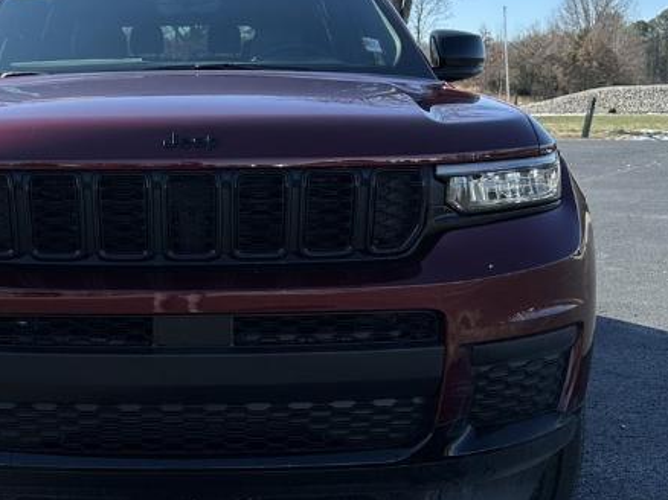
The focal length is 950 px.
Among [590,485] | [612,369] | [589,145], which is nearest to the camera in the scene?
[590,485]

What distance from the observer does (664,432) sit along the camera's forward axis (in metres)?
3.74

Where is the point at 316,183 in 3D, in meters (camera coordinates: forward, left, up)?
(2.07, 0.04, 0.14)

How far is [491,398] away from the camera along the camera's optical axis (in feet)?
7.18

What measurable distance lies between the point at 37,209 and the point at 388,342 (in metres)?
0.79

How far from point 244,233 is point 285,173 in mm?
157

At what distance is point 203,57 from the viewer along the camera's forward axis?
3.21 m

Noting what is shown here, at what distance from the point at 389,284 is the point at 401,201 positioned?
203 mm

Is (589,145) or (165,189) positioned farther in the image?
(589,145)

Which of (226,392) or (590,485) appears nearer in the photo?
(226,392)

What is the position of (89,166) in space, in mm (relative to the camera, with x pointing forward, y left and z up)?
(1945, 512, 174)

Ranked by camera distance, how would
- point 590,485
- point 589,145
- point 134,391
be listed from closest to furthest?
point 134,391 < point 590,485 < point 589,145

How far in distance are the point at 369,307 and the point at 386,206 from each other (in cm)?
24

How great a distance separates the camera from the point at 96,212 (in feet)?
6.46

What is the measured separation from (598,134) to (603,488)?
74.1ft

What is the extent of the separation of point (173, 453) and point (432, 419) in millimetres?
557

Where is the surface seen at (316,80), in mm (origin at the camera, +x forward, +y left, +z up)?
(2755, 53, 491)

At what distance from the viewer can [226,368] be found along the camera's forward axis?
1.95 metres

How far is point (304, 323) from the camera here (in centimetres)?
201

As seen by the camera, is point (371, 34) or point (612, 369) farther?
point (612, 369)

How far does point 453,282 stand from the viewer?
209 centimetres

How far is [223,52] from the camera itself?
3.26 metres

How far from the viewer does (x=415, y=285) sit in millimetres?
2056
